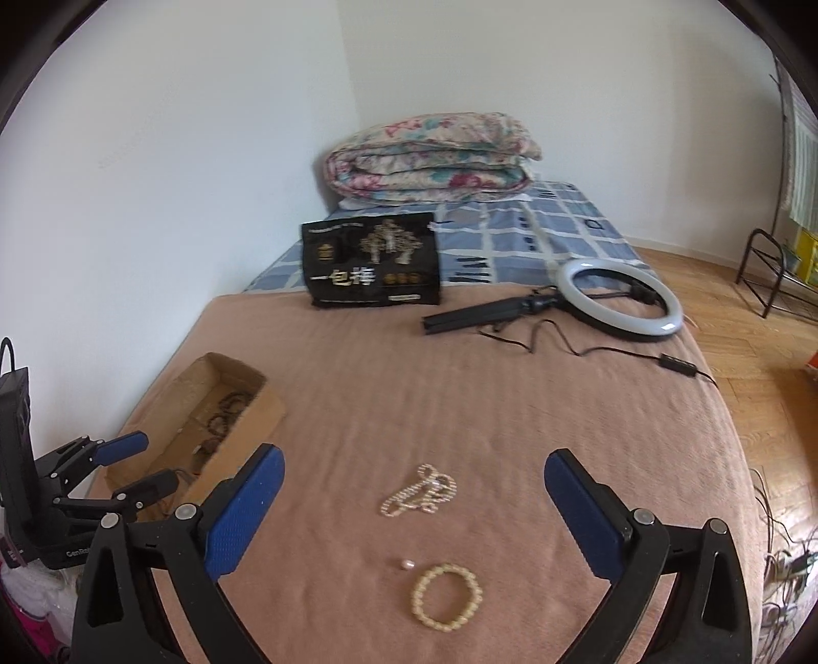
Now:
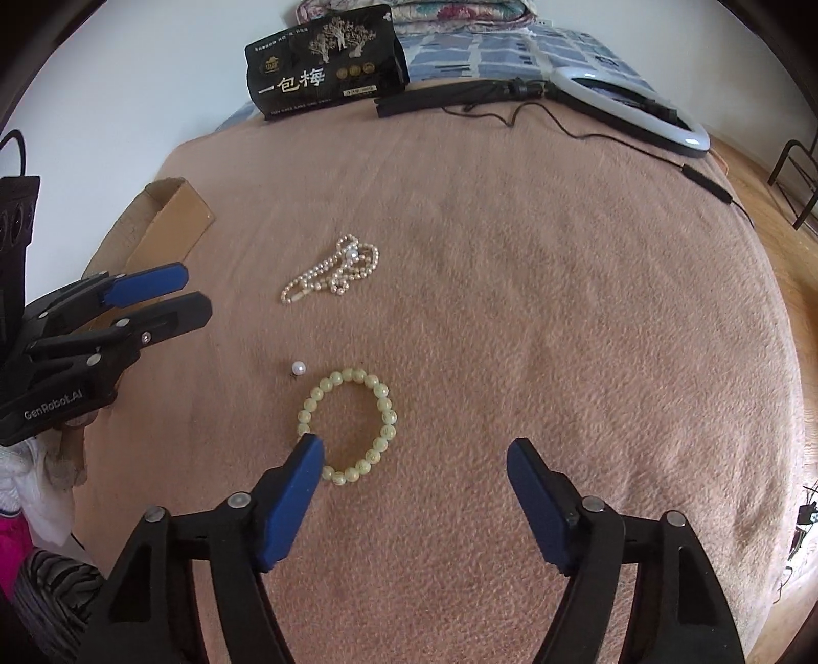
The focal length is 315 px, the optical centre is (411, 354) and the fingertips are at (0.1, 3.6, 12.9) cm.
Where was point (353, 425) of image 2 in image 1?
[451, 597]
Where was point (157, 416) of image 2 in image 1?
[264, 588]
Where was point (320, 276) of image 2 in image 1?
[411, 498]
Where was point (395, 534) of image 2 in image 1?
[483, 654]
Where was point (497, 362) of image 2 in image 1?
[538, 552]
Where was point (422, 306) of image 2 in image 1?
[488, 521]
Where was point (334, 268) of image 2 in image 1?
[422, 492]
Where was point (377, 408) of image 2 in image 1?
[467, 586]
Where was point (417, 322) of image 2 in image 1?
[487, 532]
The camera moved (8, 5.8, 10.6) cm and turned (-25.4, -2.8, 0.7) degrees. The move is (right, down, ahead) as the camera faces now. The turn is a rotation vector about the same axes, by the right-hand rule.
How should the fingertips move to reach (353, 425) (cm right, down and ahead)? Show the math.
Same point in image 1: (451, 597)
Lens distortion: too large to triangulate
Depth by eye ≈ 16.6 cm
Right of the camera ≈ -3.2 cm
Down from the camera ≈ 3.8 cm
From the fingertips = (right, down, depth) - fingertips = (-3.2, 3.8, 16.6) - (0.1, 3.6, 12.9) = (-3.3, 0.2, 3.7) cm
If I closed now, would that point be between the fingertips? no
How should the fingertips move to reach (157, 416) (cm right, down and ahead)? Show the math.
Same point in image 1: (264, 588)
Lens distortion: too large to triangulate
Depth by eye ≈ 19.6 cm
Right of the camera ≈ -21.3 cm
Down from the camera ≈ 5.2 cm
From the fingertips = (right, down, depth) - fingertips = (-21.3, 5.2, 19.6) - (0.1, 3.6, 12.9) = (-21.4, 1.6, 6.7) cm
If I closed now, would that point be between the fingertips? no
